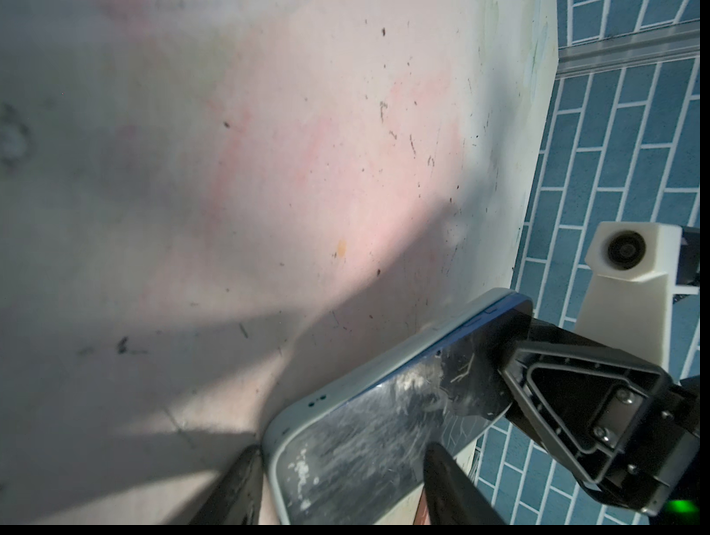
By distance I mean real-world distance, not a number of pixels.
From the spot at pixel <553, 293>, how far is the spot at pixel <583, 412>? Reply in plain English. 19.7 inches
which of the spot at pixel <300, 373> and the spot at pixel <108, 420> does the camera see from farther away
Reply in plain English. That's the spot at pixel <300, 373>.
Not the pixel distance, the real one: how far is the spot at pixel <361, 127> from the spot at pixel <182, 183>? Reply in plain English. I get 2.8 inches.
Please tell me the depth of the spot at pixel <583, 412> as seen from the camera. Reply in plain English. The spot at pixel <583, 412> sits about 5.5 inches away.
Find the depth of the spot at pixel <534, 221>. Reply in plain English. Maybe 22.9 inches.
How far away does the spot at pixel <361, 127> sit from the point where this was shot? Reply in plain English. It's roughly 4.4 inches from the lens.
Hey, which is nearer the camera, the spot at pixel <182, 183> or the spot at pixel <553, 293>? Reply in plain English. The spot at pixel <182, 183> is in front.
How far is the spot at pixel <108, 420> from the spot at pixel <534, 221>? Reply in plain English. Roughly 26.3 inches in a straight line.
